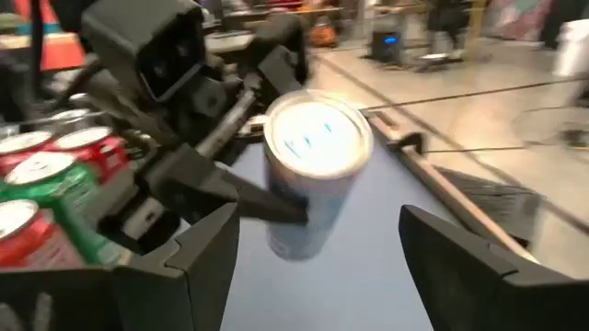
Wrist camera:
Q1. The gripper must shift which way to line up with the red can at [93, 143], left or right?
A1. The red can at [93, 143] is positioned to the gripper's left.

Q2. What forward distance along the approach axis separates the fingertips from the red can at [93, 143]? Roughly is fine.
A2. The red can at [93, 143] lies ahead of the gripper tips, along the gripper axis, by 21 cm.

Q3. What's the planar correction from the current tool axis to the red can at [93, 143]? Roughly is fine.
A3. The alignment correction needed for the red can at [93, 143] in the end effector's frame is 24 cm to the left and 4 cm down.

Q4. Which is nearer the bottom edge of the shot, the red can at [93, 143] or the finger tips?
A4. The finger tips are closer to the bottom edge than the red can at [93, 143].

